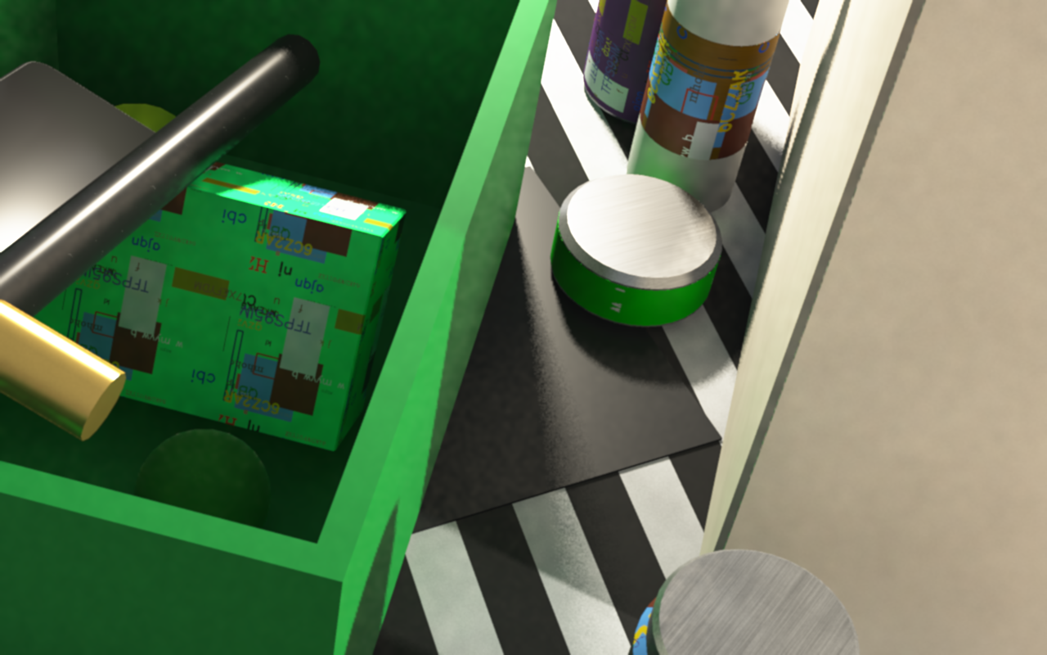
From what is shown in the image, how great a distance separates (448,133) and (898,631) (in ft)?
1.117

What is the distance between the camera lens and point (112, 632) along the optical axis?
0.620m

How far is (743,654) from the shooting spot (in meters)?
0.601

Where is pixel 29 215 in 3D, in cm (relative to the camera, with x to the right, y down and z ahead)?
(-19.1, -4.3, 69.6)

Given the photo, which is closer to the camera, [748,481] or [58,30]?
[748,481]

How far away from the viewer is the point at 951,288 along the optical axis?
61.8 centimetres

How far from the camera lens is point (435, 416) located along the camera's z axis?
0.770 meters

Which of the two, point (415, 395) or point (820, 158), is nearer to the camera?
point (415, 395)

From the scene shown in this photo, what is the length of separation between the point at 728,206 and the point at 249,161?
0.262m

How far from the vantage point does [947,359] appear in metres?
0.641

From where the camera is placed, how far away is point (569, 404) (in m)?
0.872

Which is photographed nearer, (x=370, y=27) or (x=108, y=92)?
(x=370, y=27)

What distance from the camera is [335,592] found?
1.893 ft

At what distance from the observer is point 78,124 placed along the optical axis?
766 millimetres

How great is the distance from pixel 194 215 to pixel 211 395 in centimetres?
7.9

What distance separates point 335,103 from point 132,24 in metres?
0.109

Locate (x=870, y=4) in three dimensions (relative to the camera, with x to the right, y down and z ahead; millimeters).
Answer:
(135, -125, 700)
